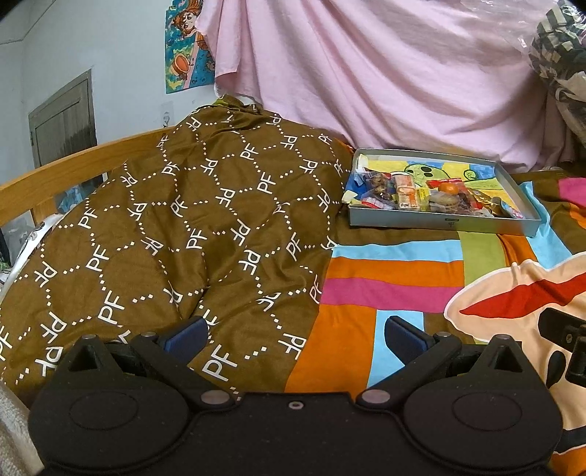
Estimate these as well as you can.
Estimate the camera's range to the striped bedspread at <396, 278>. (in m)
0.348
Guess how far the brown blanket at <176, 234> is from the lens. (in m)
0.346
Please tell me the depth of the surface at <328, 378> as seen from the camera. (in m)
0.242
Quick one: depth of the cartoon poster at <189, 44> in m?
0.620
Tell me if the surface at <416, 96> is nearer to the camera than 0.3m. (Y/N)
N
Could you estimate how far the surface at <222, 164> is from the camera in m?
0.427
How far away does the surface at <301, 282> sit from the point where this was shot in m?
0.329
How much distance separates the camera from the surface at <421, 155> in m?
0.550
